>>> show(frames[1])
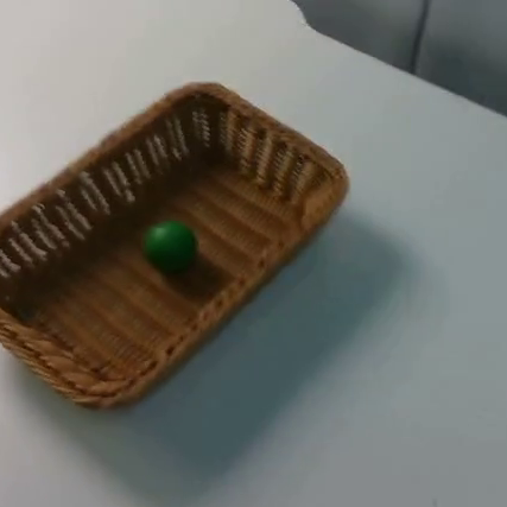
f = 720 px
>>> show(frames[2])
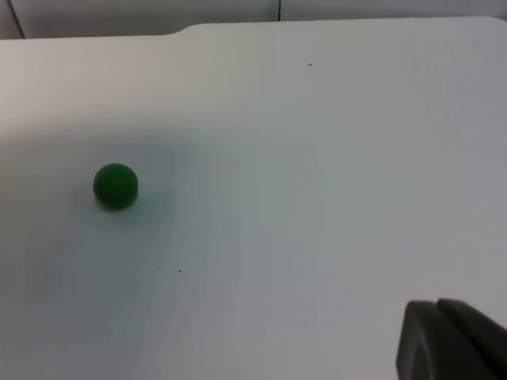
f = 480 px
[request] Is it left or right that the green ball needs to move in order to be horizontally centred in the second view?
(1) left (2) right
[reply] (2) right
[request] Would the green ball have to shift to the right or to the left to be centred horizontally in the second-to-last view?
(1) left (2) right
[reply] (2) right
